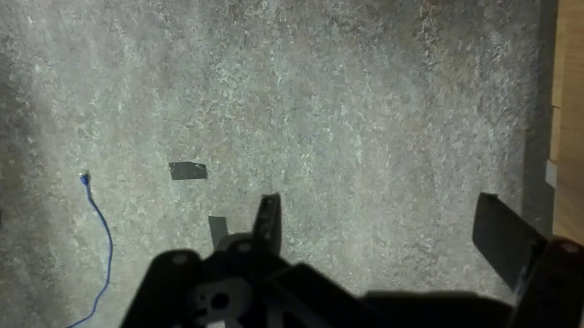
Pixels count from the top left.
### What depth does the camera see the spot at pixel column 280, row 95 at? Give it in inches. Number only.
34.0

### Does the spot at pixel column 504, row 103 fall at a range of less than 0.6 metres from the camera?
No.

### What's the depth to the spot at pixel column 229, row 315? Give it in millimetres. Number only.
117

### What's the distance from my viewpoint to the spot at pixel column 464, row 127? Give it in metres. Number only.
0.813

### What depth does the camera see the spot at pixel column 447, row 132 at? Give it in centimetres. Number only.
82.2

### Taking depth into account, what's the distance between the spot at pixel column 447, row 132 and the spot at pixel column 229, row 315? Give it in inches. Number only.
31.7

